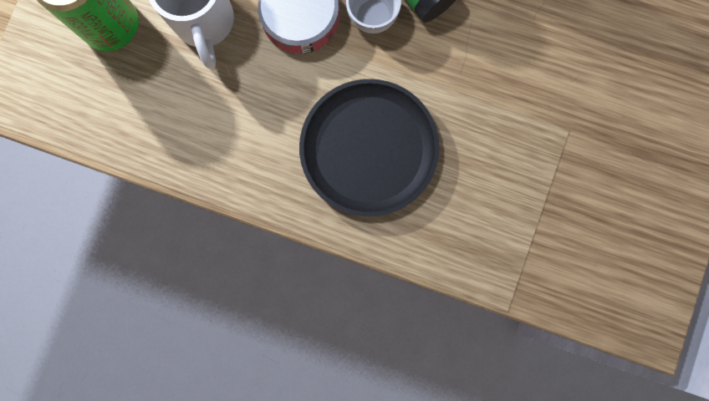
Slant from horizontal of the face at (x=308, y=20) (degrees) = 0
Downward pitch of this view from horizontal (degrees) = 83
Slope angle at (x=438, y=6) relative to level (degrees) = 89
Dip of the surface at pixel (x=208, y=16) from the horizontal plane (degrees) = 90
